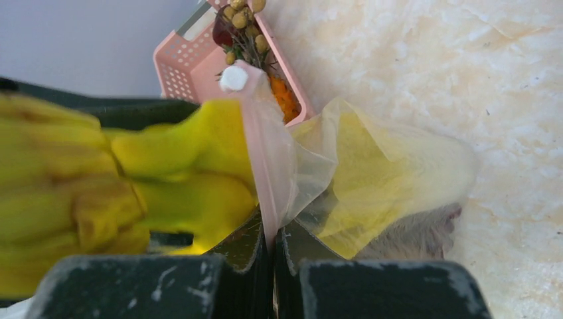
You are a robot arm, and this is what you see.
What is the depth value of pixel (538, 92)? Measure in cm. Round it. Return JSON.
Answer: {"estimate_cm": 31}
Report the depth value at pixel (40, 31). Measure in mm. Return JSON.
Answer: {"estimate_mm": 481}
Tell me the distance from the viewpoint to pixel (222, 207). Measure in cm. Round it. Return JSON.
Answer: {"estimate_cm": 11}
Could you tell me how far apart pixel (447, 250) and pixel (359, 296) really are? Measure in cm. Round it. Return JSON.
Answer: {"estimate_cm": 36}
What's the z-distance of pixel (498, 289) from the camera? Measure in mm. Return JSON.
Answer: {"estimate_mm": 300}
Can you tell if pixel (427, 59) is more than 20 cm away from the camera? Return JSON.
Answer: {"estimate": true}
